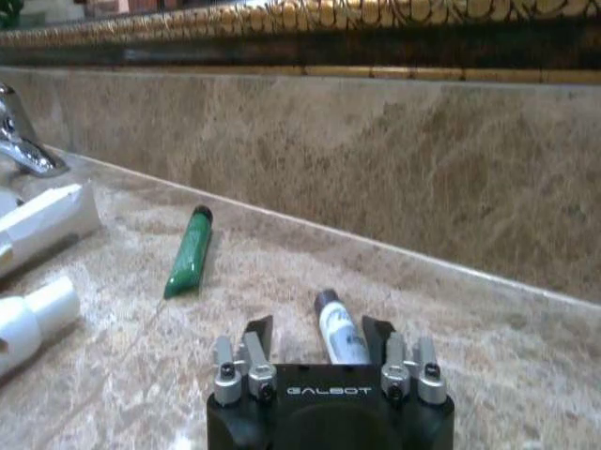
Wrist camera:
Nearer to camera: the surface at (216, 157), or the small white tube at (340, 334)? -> the small white tube at (340, 334)
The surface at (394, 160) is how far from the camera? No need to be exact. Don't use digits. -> two hundred eighty-eight millimetres
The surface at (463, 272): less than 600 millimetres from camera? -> yep
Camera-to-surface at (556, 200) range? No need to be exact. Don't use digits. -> two hundred thirty-seven millimetres
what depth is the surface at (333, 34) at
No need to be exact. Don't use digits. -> two hundred seventy-two millimetres
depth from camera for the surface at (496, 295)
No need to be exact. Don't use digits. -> two hundred sixty-two millimetres
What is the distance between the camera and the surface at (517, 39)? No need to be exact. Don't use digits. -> two hundred sixteen millimetres
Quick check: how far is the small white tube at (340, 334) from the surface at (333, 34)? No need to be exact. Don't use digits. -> one hundred ninety-six millimetres
